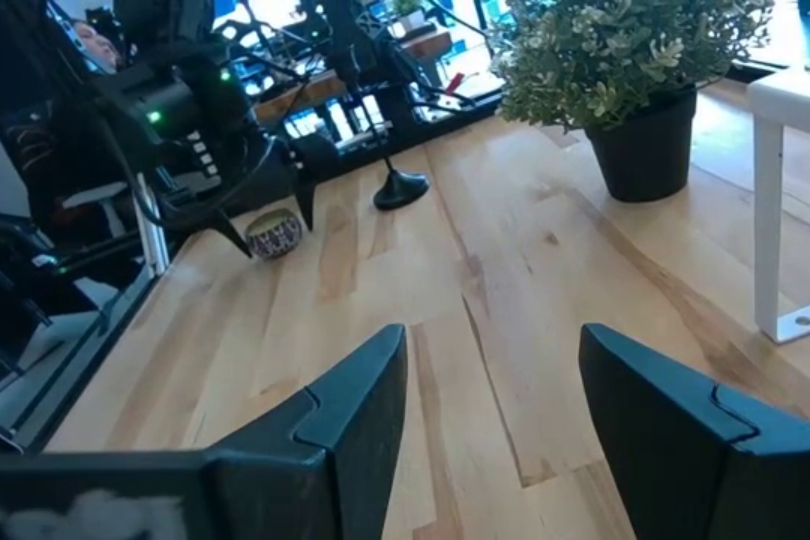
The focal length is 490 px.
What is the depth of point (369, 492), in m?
0.075
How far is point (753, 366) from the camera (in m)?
0.247
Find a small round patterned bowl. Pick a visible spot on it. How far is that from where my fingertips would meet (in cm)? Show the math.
Where the fingertips would meet: at (505, 351), depth: about 10.9 cm
Small round patterned bowl: at (275, 231), depth: about 53.6 cm
Ahead = object depth - fingertip depth = 53.6 - 10.9 = 42.7 cm
Right of the fingertips: about -21.1 cm
Down from the fingertips: about -5.9 cm
Total distance = sqrt(ahead^2 + right^2 + down^2) = sqrt(42.7^2 + (-21.1)^2 + (-5.9)^2) = 48.0 cm
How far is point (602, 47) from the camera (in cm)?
30.0
